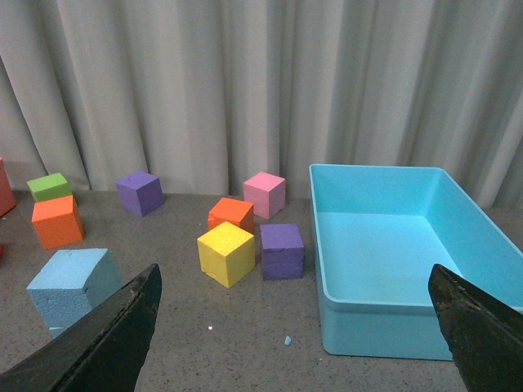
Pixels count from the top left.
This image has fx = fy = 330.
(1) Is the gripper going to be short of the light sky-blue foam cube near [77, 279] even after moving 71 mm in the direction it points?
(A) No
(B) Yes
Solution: B
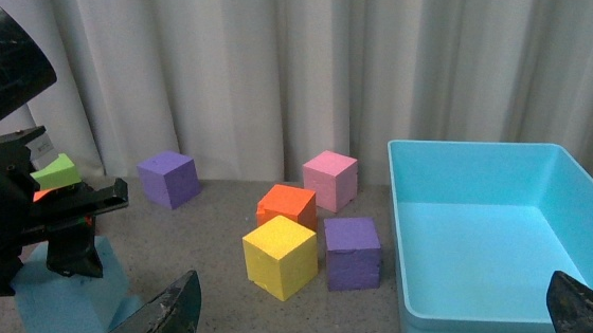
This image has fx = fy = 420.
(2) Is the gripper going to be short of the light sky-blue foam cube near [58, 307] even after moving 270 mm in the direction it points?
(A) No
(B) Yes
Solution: A
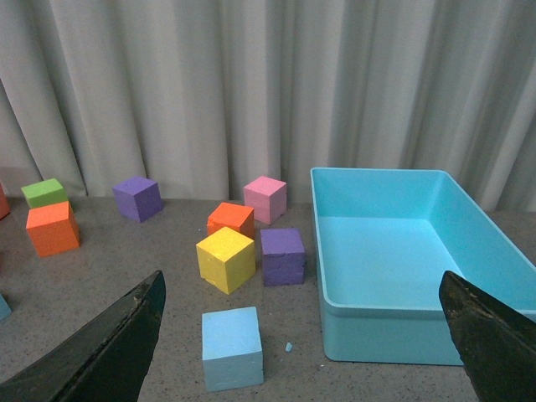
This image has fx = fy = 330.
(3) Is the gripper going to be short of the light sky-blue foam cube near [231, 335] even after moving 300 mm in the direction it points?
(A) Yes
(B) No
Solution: B
